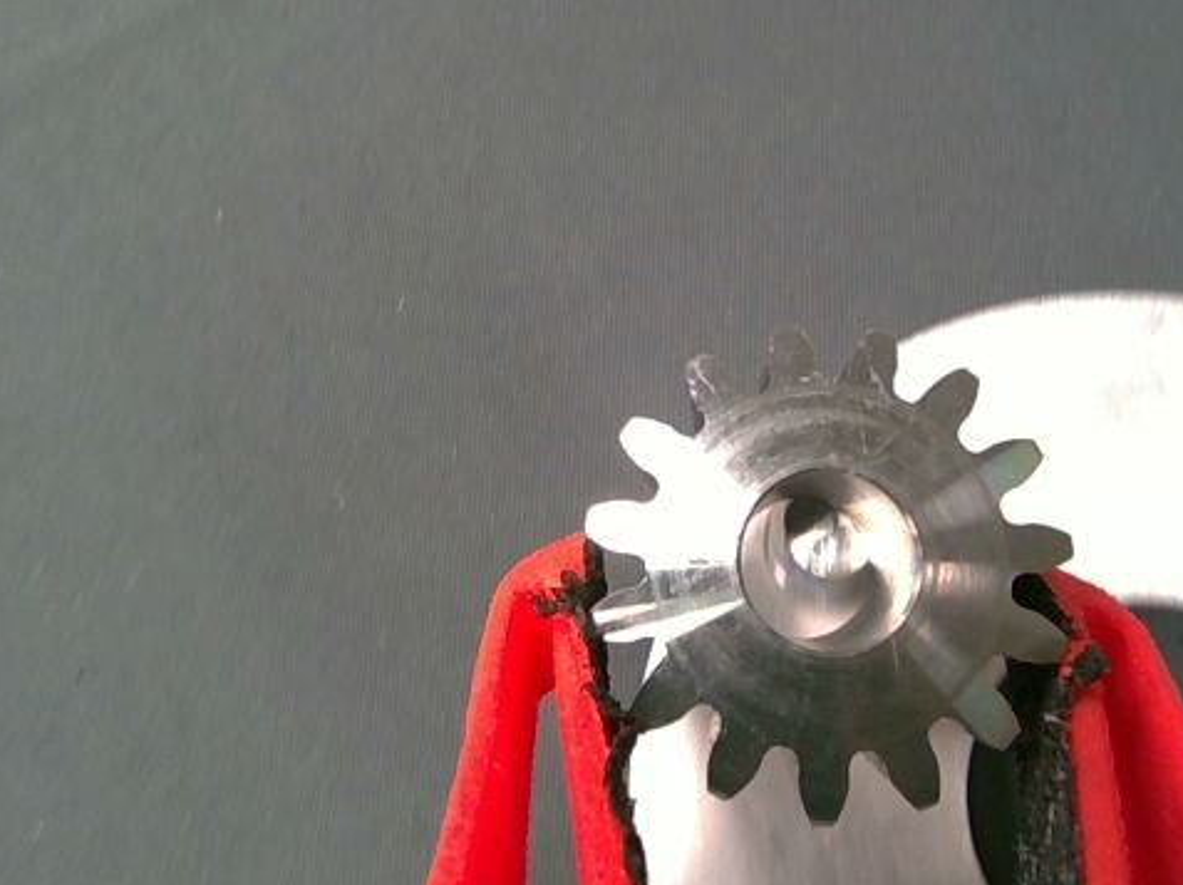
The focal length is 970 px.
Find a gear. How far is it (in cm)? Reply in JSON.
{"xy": [829, 551], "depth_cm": 8.1}
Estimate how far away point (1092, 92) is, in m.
0.157
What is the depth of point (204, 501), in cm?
14.2
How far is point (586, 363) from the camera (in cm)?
14.5
